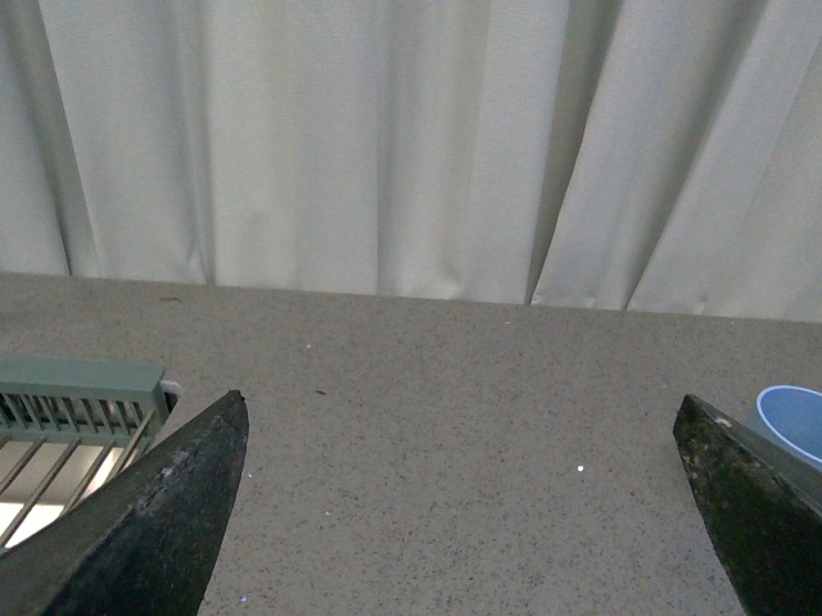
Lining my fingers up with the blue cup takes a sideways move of 27.8 centimetres to the right.
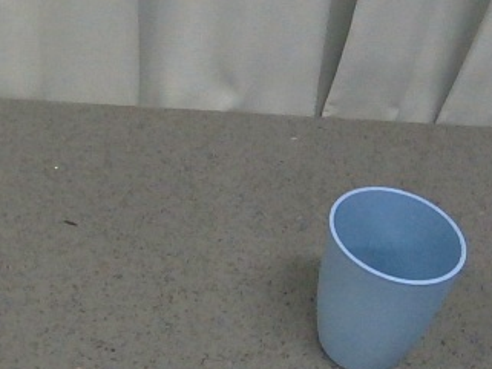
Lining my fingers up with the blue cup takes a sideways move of 13.1 centimetres to the right.
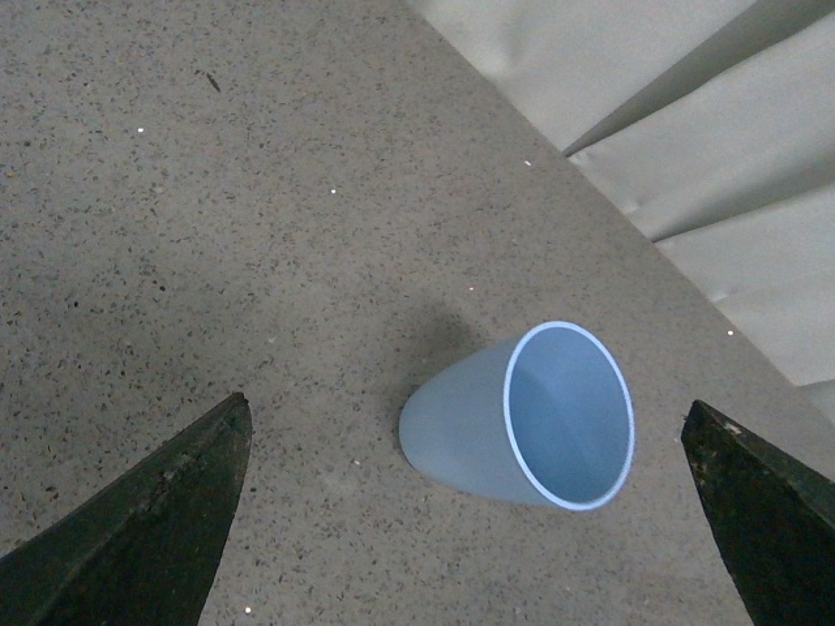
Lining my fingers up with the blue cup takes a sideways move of 5.0 centimetres to the right.
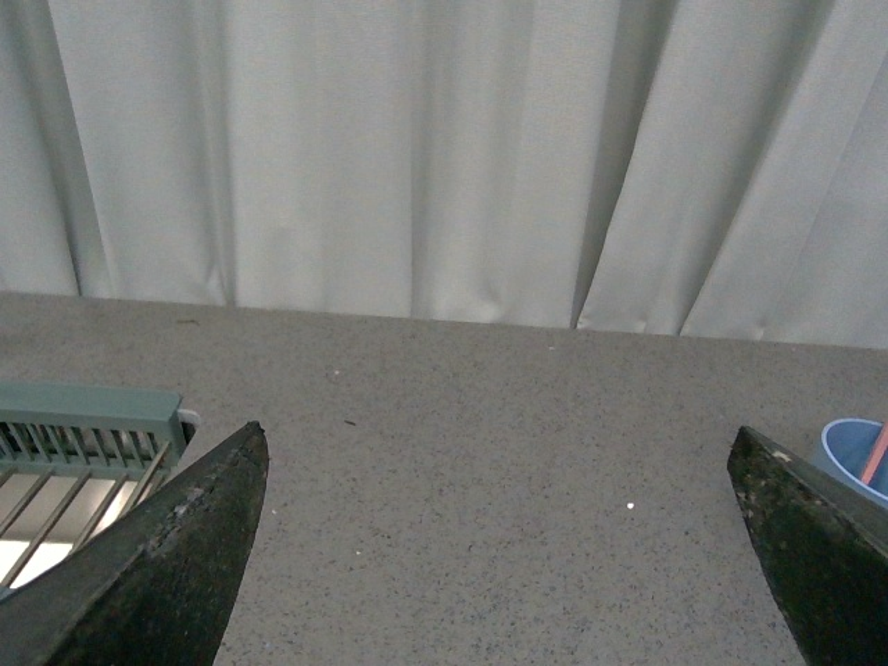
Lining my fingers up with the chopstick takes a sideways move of 29.3 centimetres to the right.
